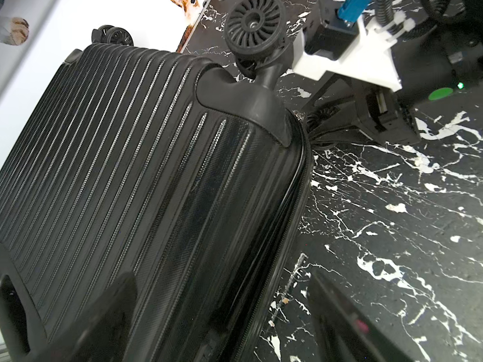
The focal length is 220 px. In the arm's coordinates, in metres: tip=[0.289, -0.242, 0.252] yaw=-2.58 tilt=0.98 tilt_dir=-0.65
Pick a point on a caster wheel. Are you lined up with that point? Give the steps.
Caster wheel: at (255, 26)
Where the gripper would land if lowered vertically: (257, 280)
Offset right in the image ≈ 0.019 m
Offset up in the image ≈ 0.158 m
Image right, in the arm's axes = (cos(yaw), sin(yaw)) = (cos(-2.58), sin(-2.58)) = (-0.846, -0.533)
Image up, in the arm's axes = (-sin(yaw), cos(yaw)) = (0.533, -0.846)
Move = offset right * image right + offset up * image up = 0.019 * (-0.846, -0.533) + 0.158 * (0.533, -0.846) = (0.068, -0.144) m
Goal = tip + move = (0.289, -0.242) + (0.068, -0.144) = (0.357, -0.386) m
Distance to move = sqrt(0.068^2 + (-0.144)^2) = 0.159 m
Lined up (within 0.02 m)? 0.159 >= 0.02, so no
